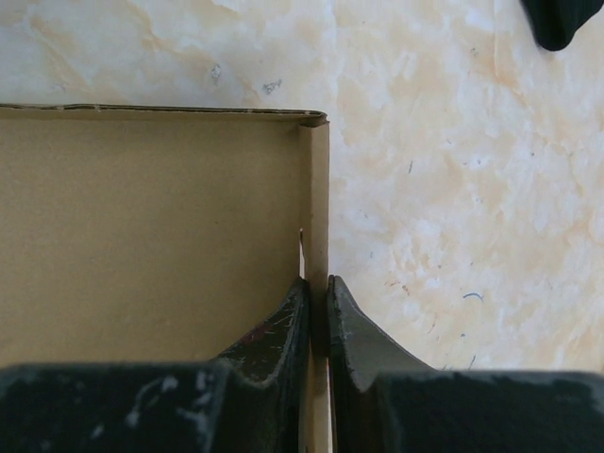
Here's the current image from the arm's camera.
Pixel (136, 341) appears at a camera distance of 167 millimeters.
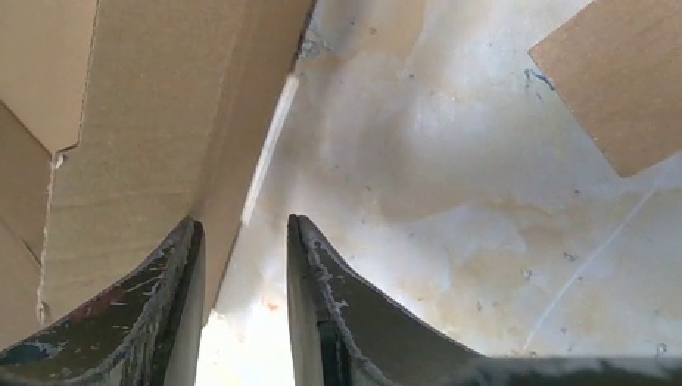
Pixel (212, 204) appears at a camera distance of 159 millimeters.
